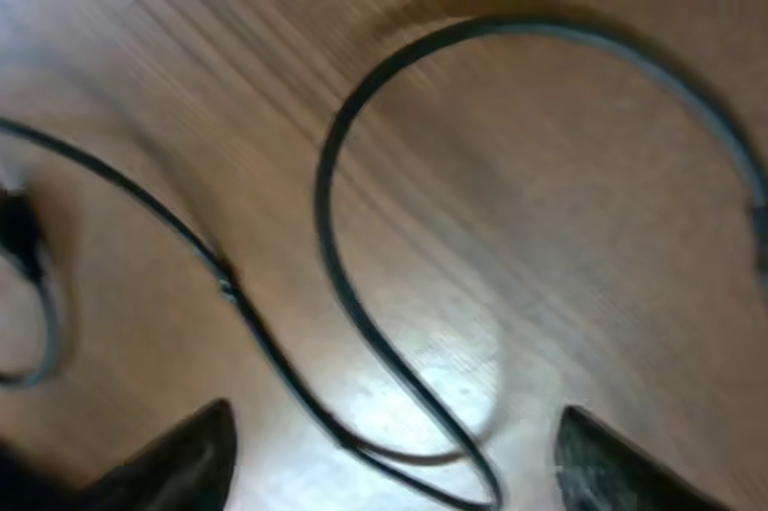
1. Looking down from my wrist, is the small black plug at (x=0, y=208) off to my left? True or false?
true
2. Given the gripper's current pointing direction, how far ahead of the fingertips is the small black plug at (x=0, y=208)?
13.4 cm
